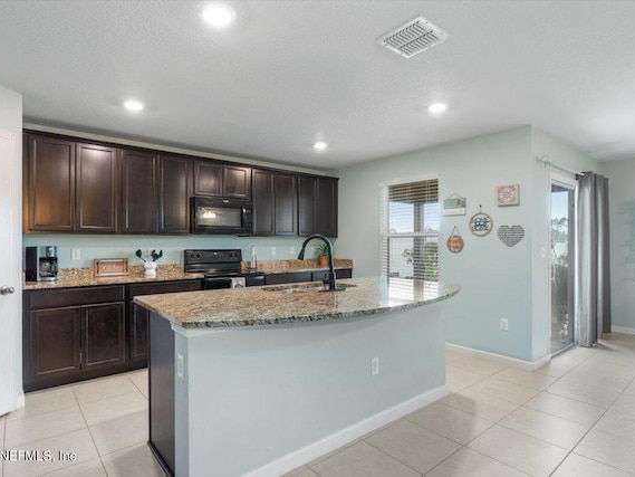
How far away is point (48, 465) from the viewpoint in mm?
2109

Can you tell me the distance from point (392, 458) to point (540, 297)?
2.63m

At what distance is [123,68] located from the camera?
8.12ft

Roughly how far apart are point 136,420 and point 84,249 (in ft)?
6.94

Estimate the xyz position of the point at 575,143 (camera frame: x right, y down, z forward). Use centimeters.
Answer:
(304, -112, 442)

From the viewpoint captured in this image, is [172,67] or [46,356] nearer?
[172,67]

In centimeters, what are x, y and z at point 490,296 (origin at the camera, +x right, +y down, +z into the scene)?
(186, 63, 403)

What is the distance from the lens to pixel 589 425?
2.62m

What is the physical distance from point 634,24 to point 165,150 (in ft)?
14.1

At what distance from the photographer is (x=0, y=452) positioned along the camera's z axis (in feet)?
7.30

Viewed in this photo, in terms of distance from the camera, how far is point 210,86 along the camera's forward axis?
279cm

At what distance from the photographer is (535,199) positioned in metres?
3.78

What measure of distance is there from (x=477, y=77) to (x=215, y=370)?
2.55 metres

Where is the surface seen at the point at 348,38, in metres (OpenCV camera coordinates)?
(0.18, -1.15, 2.13)

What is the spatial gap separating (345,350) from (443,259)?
2562 mm

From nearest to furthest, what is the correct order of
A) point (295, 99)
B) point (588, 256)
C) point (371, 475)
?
point (371, 475), point (295, 99), point (588, 256)

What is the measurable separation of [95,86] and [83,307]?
1917 millimetres

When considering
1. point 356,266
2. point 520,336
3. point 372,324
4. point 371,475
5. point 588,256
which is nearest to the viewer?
point 371,475

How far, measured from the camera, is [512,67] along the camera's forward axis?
250cm

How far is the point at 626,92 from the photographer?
291 centimetres

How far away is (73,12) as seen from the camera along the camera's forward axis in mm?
1879

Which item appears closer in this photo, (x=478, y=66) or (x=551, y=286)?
(x=478, y=66)

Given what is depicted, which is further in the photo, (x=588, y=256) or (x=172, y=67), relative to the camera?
(x=588, y=256)
